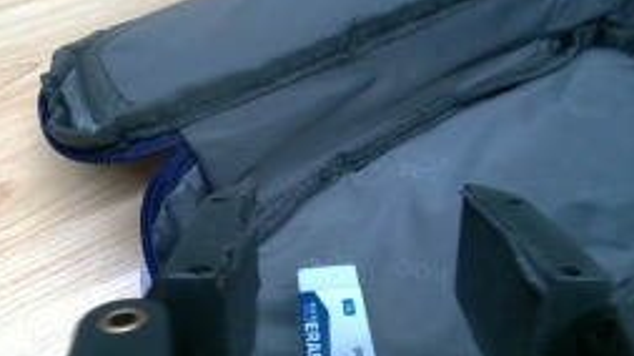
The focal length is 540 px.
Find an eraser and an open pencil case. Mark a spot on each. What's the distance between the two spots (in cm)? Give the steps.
Eraser: at (339, 339), depth ≈ 14.1 cm
Open pencil case: at (577, 136), depth ≈ 19.5 cm
Gap in the image plane ≈ 10.7 cm
Depth gap = 19.5 − 14.1 = 5.4 cm
Distance = √(gap in the image plane² + depth gap²) = √(10.7² + 5.4²) = 12.0 cm
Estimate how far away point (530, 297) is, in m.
0.08
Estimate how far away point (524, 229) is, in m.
0.09
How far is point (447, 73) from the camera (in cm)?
19.8
